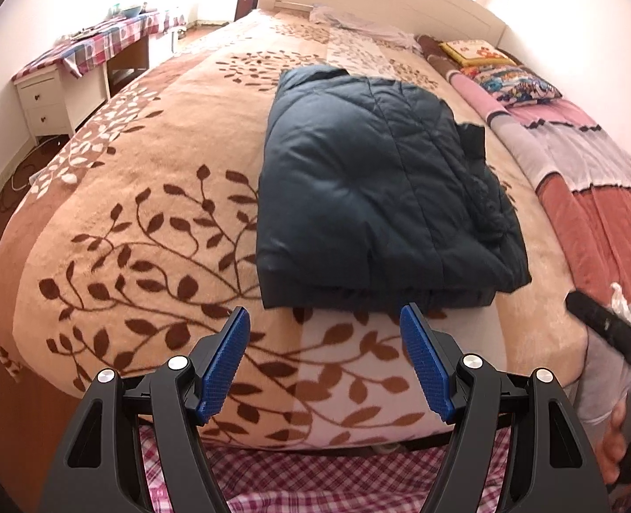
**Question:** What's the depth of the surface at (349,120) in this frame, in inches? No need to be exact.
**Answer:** 8

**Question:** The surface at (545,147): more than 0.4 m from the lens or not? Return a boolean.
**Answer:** true

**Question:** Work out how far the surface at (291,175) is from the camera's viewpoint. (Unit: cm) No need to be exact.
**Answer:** 19

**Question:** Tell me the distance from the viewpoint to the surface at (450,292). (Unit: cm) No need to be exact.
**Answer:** 24

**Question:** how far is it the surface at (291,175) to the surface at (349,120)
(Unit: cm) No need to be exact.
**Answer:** 8

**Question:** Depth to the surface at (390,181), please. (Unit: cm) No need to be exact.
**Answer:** 20

